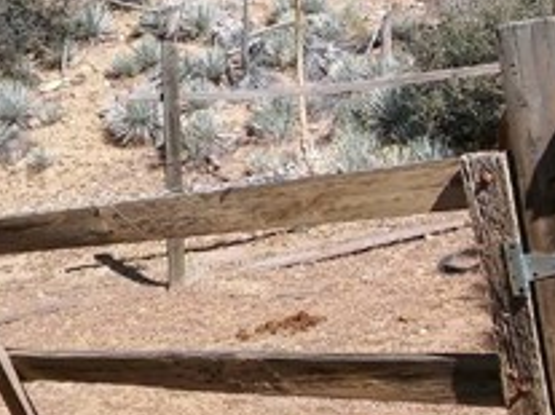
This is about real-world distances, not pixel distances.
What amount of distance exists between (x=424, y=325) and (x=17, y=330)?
3.63m

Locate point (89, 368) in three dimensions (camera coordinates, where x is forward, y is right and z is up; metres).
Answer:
(5.09, -0.76, -0.65)

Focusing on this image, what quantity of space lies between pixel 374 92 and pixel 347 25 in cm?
326

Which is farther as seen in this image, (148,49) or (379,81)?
(148,49)

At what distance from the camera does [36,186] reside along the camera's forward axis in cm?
1551

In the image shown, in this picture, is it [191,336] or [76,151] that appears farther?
[76,151]

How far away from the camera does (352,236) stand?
11.0 meters

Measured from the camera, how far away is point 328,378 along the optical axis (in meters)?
4.10

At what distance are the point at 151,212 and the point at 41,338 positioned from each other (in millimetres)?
5151

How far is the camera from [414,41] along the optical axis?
1559 centimetres

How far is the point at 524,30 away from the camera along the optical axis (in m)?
3.34

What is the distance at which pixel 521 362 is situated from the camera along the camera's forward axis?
11.4ft

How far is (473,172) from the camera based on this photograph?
3484 millimetres

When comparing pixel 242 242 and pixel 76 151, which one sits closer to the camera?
pixel 242 242

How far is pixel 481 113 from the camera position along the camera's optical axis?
1338 centimetres

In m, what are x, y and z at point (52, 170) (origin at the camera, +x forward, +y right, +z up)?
(15.81, -2.85, 0.48)

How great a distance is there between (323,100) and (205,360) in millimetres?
11444

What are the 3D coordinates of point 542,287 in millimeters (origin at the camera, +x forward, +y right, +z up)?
(3410, 748, -227)

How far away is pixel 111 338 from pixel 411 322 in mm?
2478

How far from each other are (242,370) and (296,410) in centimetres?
224

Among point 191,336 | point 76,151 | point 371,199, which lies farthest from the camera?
point 76,151

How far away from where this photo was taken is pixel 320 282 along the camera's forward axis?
9.80 meters

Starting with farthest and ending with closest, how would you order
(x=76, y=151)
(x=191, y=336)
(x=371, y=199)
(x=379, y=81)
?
(x=76, y=151), (x=379, y=81), (x=191, y=336), (x=371, y=199)
